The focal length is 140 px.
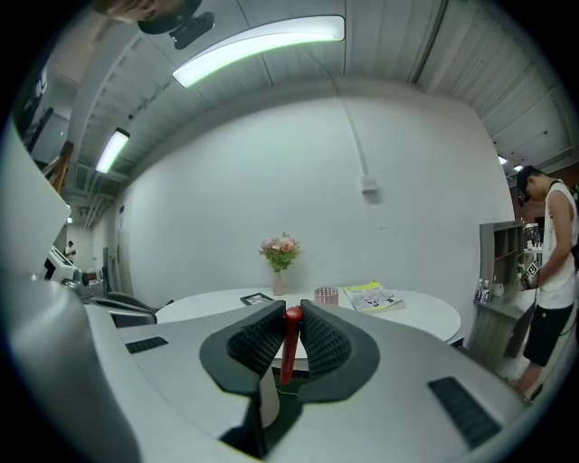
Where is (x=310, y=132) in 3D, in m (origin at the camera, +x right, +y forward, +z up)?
(0.143, 0.887, 0.743)

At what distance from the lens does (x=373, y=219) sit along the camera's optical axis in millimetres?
764

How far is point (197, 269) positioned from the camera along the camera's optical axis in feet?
3.220

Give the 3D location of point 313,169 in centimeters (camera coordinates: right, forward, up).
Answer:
(14.5, 86.0, 41.6)

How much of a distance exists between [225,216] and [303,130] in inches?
34.53

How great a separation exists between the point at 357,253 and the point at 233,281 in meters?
0.851

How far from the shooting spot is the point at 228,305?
586 mm

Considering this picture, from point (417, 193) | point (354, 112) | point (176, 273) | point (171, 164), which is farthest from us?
point (171, 164)

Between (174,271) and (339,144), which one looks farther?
(174,271)

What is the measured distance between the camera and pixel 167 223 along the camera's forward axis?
1.108 metres

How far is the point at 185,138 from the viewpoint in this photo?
1193 mm

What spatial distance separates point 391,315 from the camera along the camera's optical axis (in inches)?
15.20

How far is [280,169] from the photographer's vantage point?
904 millimetres

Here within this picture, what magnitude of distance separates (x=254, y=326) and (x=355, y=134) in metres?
1.182

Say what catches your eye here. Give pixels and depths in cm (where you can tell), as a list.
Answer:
- pen holder (325,295)
- marker (288,348): 9.5 cm

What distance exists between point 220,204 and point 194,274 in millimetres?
631

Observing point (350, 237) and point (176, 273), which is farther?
point (176, 273)

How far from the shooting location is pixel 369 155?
0.794 meters
